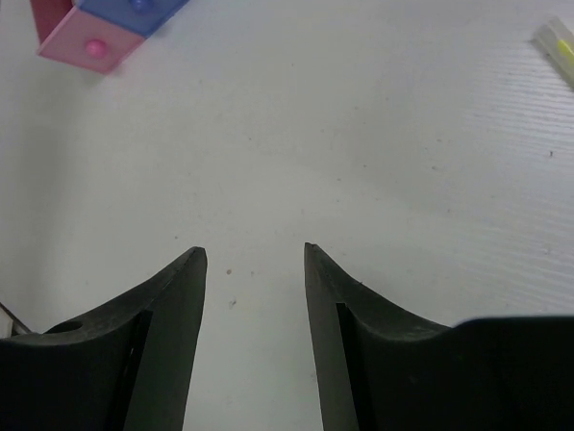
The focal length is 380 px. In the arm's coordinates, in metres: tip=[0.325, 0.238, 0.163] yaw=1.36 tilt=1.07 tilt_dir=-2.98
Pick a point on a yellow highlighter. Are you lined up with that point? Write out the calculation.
Yellow highlighter: at (553, 38)
Spot straight below the gripper: (371, 244)
Offset right in the picture: about 0.108 m
Offset up in the picture: about 0.112 m
Picture right, in the arm's axes = (cos(yaw), sin(yaw)) = (cos(1.36), sin(1.36)) = (0.209, 0.978)
Picture up, in the arm's axes = (-sin(yaw), cos(yaw)) = (-0.978, 0.209)
Move = offset right * picture right + offset up * picture up = 0.108 * (0.209, 0.978) + 0.112 * (-0.978, 0.209) = (-0.087, 0.129) m
Goal = tip + move = (0.325, 0.238) + (-0.087, 0.129) = (0.238, 0.367) m
Distance to move = sqrt((-0.087)^2 + 0.129^2) = 0.156 m
Lined up (within 0.02 m)? 0.156 >= 0.02, so no
